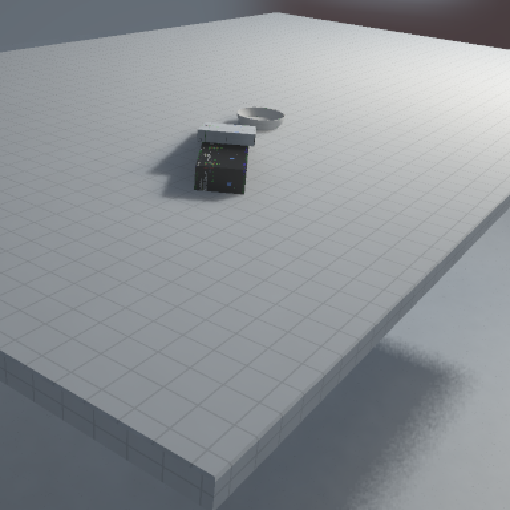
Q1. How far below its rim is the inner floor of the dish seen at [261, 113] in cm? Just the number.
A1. 1.4

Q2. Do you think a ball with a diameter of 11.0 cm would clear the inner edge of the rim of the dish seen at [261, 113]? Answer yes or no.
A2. No.

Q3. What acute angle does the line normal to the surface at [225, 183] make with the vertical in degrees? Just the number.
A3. 90

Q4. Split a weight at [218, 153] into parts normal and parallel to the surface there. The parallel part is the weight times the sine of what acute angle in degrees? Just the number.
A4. 0

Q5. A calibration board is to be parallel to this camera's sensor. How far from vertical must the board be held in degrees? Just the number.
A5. 27

